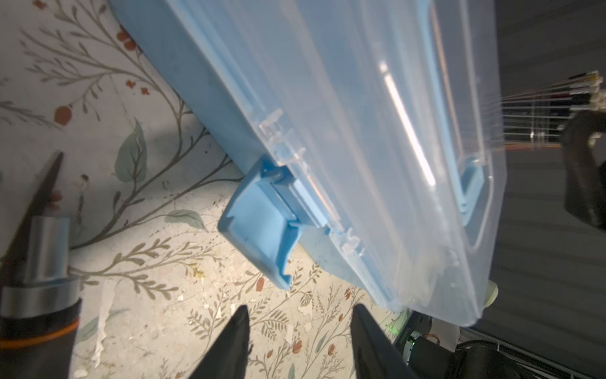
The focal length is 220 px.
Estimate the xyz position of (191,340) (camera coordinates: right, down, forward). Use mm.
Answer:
(-74, 93, 148)

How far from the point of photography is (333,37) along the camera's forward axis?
0.054m

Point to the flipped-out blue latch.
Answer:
[259, 227]

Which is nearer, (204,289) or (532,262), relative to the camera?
(204,289)

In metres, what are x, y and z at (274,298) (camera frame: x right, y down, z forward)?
(-0.025, 0.087, 0.193)

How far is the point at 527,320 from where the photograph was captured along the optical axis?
0.522 metres

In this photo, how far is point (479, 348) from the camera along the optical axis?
12.55 inches

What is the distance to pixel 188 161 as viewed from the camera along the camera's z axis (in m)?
0.142

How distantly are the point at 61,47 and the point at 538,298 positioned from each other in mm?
782

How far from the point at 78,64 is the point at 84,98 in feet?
0.047

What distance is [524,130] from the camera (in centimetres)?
29.6

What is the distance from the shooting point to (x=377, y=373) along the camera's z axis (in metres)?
0.065

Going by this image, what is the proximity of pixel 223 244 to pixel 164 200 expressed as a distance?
0.048 meters

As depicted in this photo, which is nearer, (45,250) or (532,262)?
(45,250)

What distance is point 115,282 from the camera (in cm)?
12.0

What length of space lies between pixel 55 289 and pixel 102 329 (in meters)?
0.040

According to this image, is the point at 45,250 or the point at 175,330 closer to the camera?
the point at 45,250

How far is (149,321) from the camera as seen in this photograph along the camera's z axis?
0.131 m
